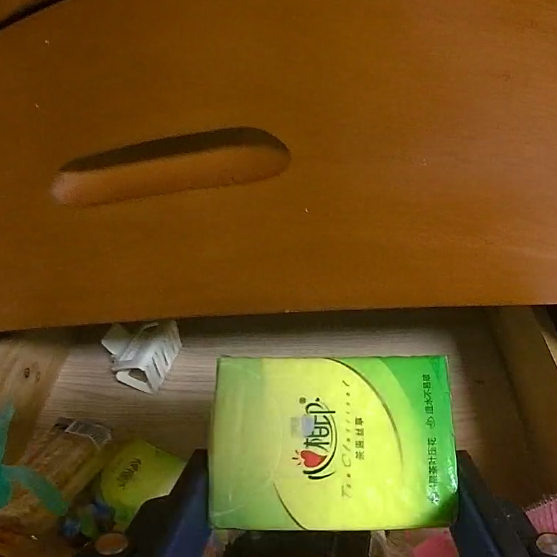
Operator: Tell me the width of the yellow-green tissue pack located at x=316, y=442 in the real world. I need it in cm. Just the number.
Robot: 4.3
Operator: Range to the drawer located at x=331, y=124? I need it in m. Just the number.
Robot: 0.138
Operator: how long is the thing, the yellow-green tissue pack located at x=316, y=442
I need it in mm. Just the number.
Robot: 61
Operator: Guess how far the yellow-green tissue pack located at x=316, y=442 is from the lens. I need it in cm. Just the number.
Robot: 10.5
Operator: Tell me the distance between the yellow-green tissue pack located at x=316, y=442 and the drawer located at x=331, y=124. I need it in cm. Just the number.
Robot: 10.4
